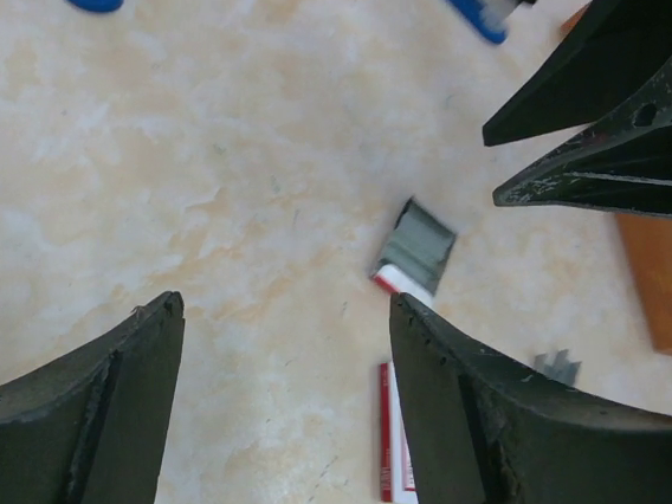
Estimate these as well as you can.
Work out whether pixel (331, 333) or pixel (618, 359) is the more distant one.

pixel (618, 359)

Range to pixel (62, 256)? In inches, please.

8.7

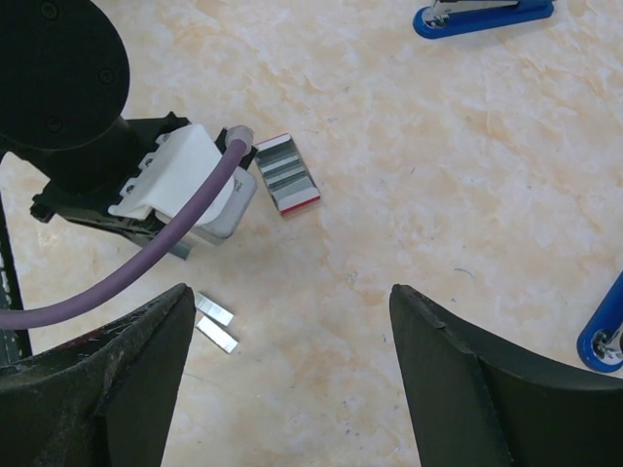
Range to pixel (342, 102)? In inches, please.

16.3

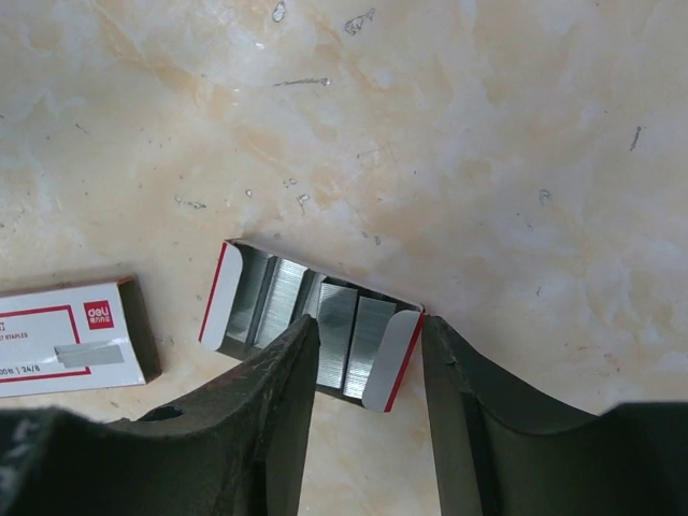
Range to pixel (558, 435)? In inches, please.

1.6

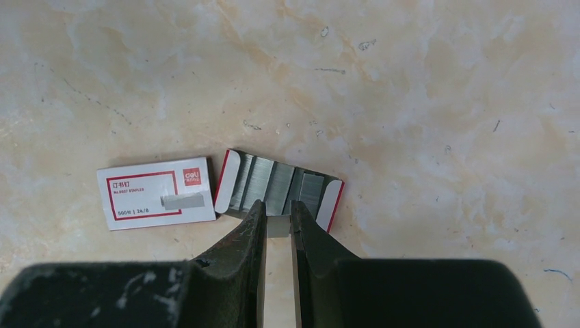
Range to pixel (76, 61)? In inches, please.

7.0

